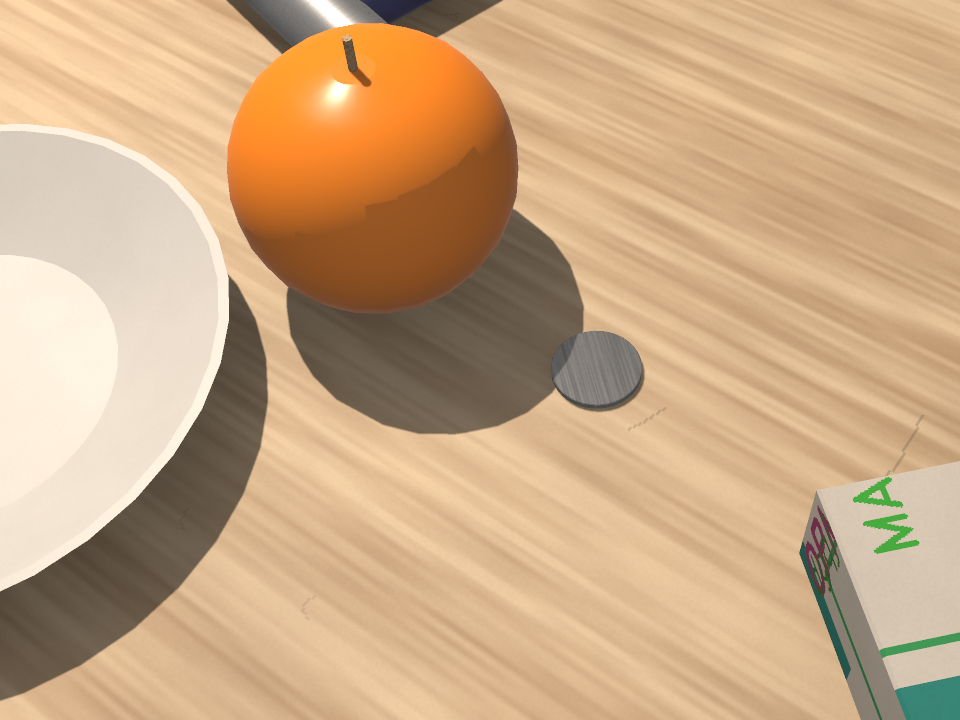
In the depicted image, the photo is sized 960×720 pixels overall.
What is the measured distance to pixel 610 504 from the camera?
33.6 cm

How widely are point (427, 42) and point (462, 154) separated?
3.6 cm

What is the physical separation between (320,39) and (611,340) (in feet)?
0.38

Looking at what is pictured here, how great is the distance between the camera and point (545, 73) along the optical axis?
0.43 m

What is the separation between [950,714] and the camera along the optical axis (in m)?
0.27

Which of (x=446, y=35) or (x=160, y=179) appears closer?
(x=160, y=179)

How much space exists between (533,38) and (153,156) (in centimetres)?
13.4

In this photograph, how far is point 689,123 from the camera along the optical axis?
1.356ft

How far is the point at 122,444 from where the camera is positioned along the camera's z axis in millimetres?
345

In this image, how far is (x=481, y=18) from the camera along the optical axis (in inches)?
17.72

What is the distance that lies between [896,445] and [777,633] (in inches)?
2.51

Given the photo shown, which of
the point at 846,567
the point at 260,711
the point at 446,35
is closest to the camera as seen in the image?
the point at 846,567

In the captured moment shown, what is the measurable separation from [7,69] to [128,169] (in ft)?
0.32

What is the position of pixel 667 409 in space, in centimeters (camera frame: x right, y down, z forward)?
(5.1, 1.3, 35.2)

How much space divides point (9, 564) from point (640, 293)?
18.5cm

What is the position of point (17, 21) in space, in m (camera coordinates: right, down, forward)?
(-0.167, -0.123, 0.468)

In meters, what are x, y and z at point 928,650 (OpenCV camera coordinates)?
(0.095, 0.061, 0.273)

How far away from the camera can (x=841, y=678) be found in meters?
0.30

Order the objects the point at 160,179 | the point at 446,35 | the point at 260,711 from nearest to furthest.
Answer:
1. the point at 260,711
2. the point at 160,179
3. the point at 446,35

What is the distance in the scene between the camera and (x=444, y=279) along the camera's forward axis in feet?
1.14

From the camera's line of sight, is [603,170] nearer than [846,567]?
No

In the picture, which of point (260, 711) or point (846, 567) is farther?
point (260, 711)

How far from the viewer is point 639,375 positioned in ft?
1.17
